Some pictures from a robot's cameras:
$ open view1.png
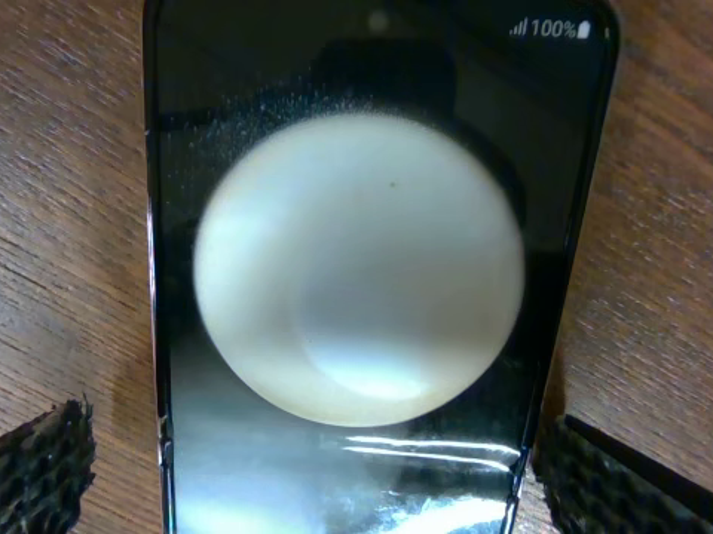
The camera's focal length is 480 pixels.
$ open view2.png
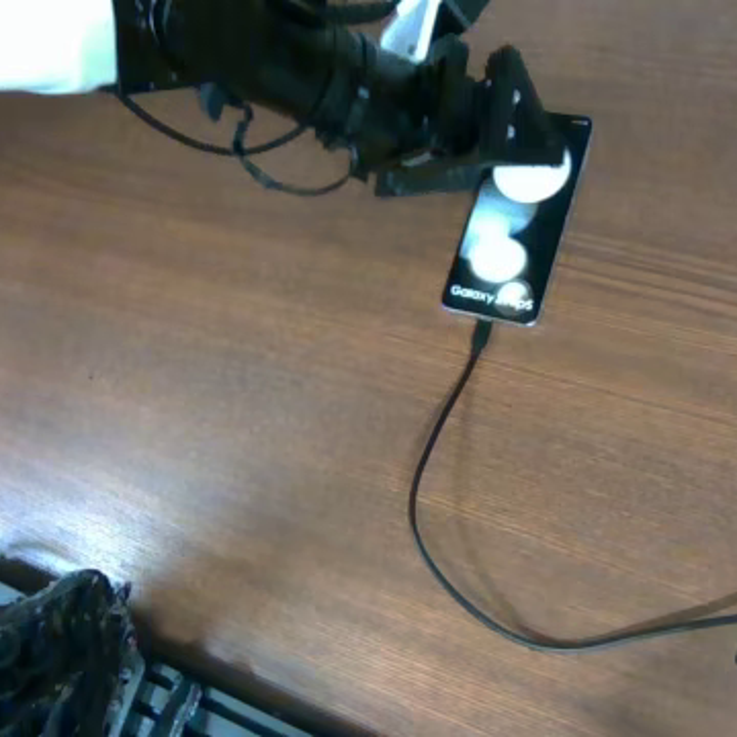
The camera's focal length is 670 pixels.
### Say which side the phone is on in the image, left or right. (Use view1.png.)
right

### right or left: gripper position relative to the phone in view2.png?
left

